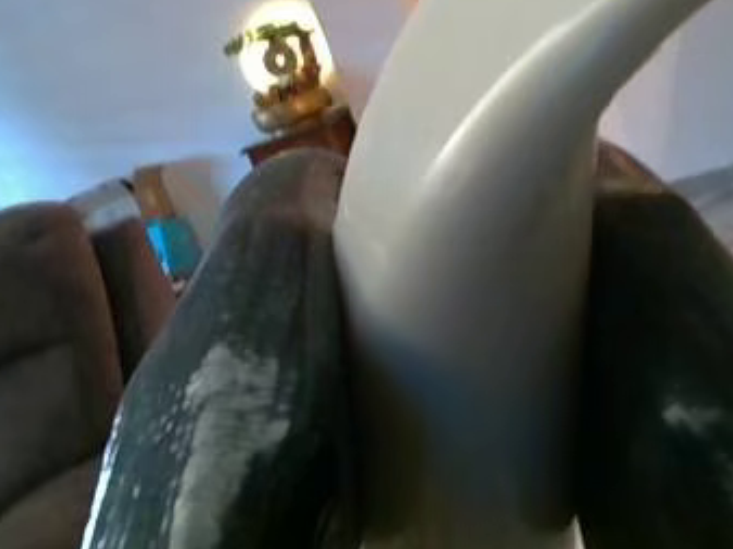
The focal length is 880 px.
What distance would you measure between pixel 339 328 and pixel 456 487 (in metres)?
0.017

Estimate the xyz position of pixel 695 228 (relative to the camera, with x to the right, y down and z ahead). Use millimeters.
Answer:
(26, -4, 69)

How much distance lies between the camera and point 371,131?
68mm

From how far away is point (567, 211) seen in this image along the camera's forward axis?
2.34 inches

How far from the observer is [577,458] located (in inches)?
2.76

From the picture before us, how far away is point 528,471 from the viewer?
0.071 metres

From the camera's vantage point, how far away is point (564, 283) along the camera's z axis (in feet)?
0.204

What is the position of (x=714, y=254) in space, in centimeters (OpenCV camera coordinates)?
(2.7, -0.2, 6.7)

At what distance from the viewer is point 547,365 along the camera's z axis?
6.5 cm

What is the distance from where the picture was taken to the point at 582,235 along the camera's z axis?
62mm

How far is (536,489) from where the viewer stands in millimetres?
72

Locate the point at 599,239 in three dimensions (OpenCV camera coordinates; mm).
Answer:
(18, -3, 67)

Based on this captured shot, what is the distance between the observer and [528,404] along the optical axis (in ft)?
0.218
